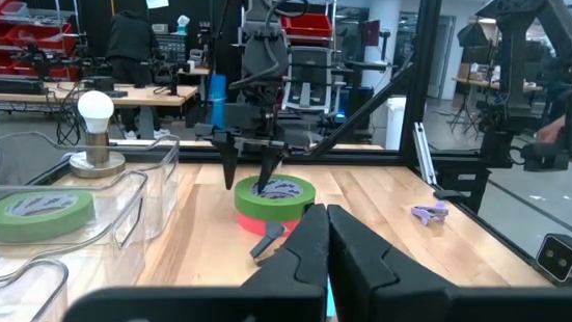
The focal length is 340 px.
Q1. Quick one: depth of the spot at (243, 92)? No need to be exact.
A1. around 0.5 m

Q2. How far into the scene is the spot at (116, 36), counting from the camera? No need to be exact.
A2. around 2.3 m

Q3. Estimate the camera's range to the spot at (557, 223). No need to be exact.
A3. around 2.2 m

